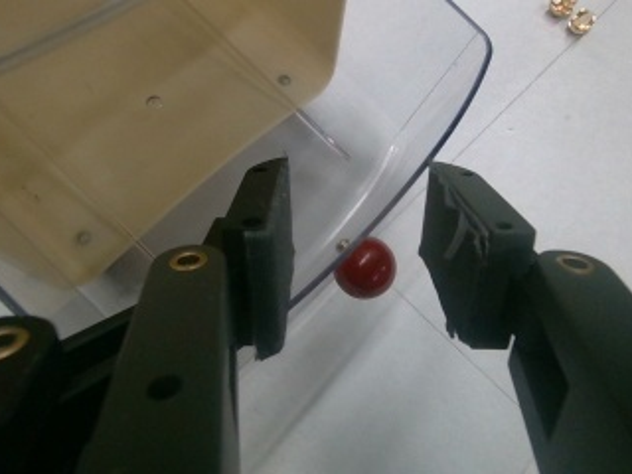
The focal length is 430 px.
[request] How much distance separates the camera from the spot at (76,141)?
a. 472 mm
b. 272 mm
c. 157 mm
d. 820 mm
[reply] c.
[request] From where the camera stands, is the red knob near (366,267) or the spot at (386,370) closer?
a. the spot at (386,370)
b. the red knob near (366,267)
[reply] b.
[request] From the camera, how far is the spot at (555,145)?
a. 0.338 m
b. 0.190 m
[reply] b.
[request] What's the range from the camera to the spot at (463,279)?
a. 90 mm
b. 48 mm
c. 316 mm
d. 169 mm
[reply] a.
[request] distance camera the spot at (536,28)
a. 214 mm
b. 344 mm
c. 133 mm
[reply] a.
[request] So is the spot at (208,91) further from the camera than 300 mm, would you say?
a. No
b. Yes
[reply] a.
